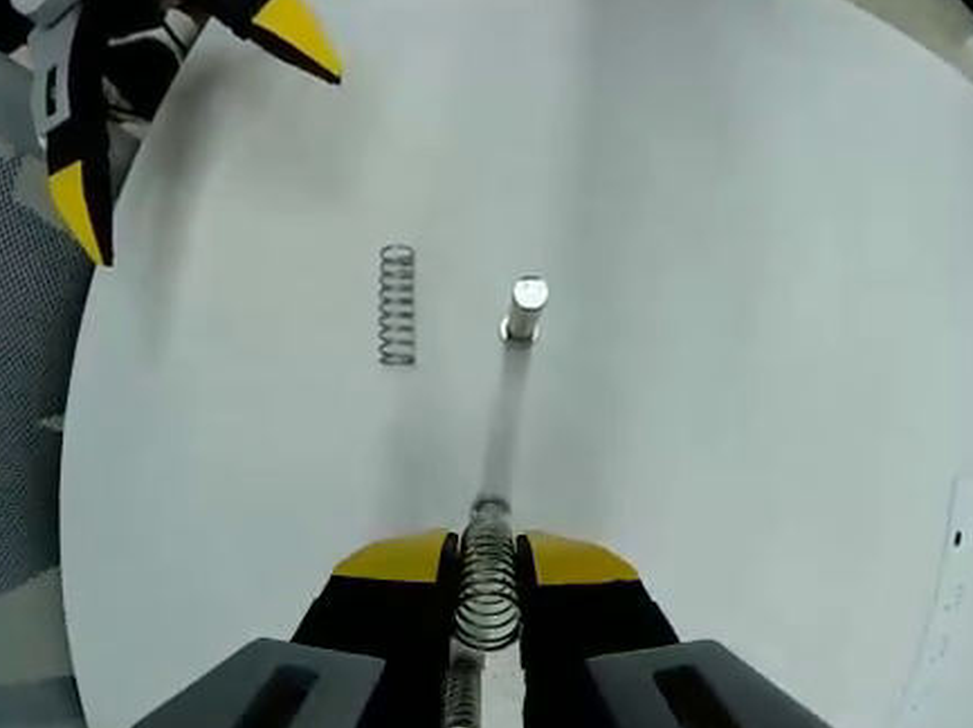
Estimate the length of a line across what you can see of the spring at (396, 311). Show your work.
Actual size: about 5.7 cm
Edges: (396, 243), (396, 365)
Size in the image = 365 - 243 = 122 px
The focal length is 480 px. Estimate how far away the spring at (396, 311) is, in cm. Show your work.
Depth = focal length * actual size / size in the image = 480 * 5.7 / 122 = 22.4 cm
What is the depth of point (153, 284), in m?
0.219
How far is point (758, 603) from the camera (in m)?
0.175
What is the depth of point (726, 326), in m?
0.208
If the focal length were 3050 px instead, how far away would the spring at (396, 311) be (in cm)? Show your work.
Depth = focal length * actual size / size in the image = 3050 * 5.7 / 122 = 142.5 cm
